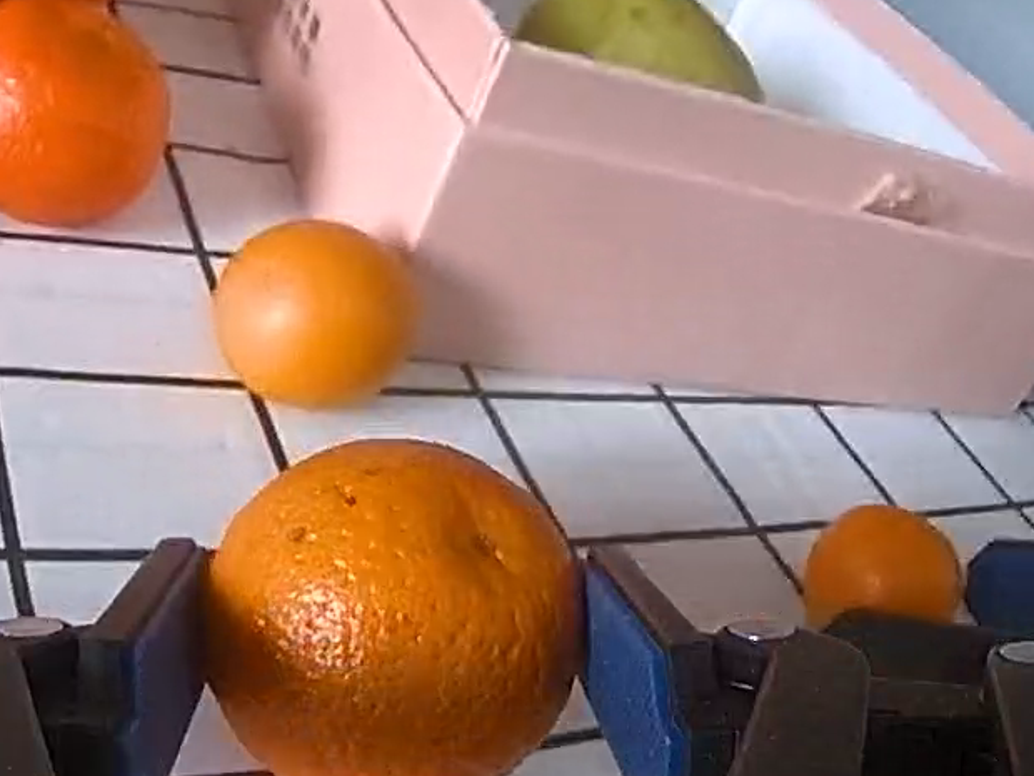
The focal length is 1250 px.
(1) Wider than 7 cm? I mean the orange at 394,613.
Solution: no
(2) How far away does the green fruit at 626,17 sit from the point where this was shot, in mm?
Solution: Approximately 305 mm.
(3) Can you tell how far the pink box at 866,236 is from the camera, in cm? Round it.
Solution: It's 25 cm away.
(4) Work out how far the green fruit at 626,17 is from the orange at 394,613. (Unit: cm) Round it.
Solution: About 22 cm apart.
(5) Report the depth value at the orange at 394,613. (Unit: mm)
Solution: Maybe 123 mm.
